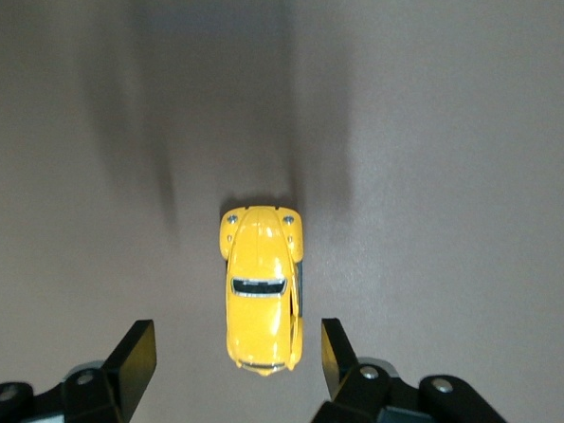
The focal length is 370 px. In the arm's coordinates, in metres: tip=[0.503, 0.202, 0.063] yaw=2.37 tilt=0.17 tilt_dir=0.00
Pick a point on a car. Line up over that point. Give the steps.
Car: pixel (263, 290)
Going straight down, the gripper lands at: (246, 304)
Gap right in the image: about 0.008 m
Gap up in the image: about 0.008 m
Image right, in the arm's axes = (cos(yaw), sin(yaw)) = (cos(2.37), sin(2.37)) = (-0.717, 0.697)
Image up, in the arm's axes = (-sin(yaw), cos(yaw)) = (-0.697, -0.717)
Move = gap right * image right + gap up * image up = 0.008 * (-0.717, 0.697) + 0.008 * (-0.697, -0.717) = (-0.011, 0.000) m
New position = tip + move = (0.503, 0.202) + (-0.011, 0.000) = (0.492, 0.202) m
Distance to move = sqrt((-0.011)^2 + 0.000^2) = 0.011 m
Already lined up (within 0.02 m)? 0.011 < 0.02, so yes
